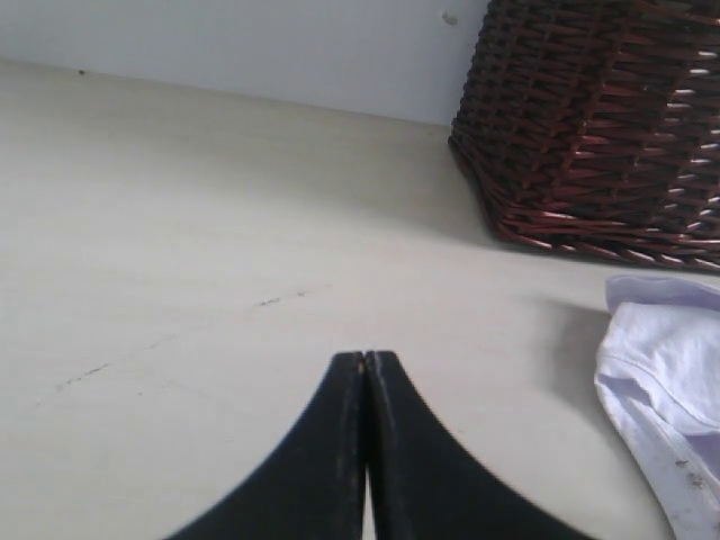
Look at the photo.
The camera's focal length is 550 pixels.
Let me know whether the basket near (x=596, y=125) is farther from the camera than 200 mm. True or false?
True

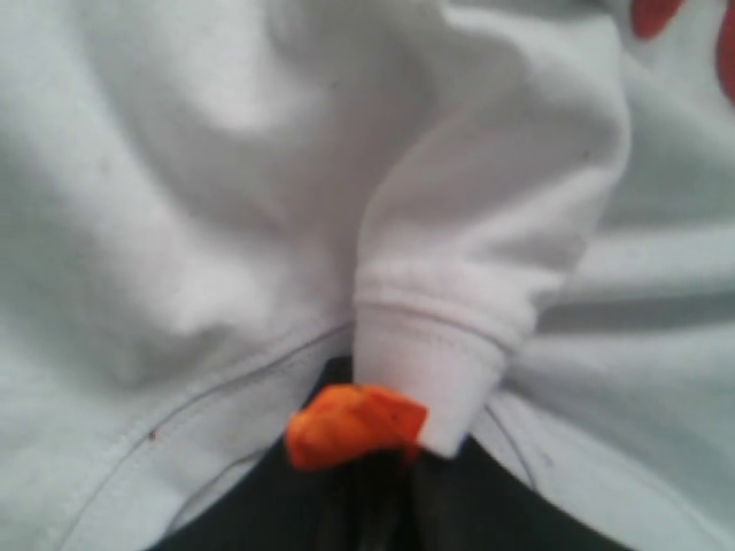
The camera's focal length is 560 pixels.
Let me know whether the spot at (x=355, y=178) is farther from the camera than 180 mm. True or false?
False

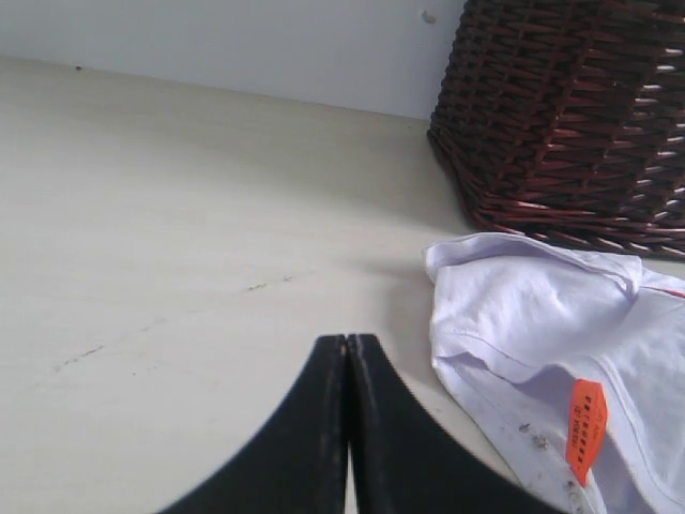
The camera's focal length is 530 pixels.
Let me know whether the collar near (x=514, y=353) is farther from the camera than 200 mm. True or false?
True

